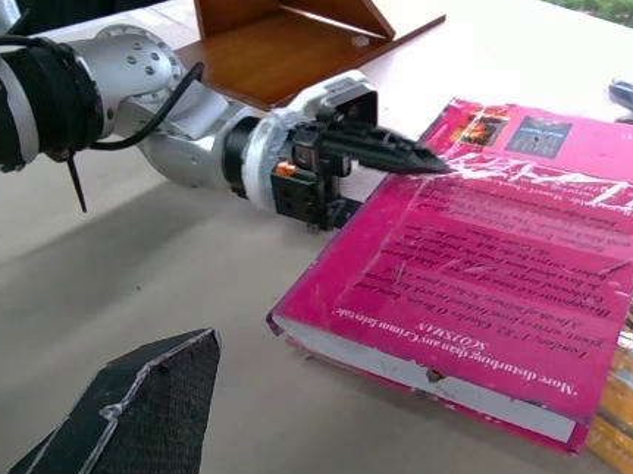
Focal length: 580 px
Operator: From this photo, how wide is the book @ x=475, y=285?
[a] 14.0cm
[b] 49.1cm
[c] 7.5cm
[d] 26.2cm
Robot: [a] 14.0cm
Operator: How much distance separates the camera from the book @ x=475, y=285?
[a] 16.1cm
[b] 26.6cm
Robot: [b] 26.6cm
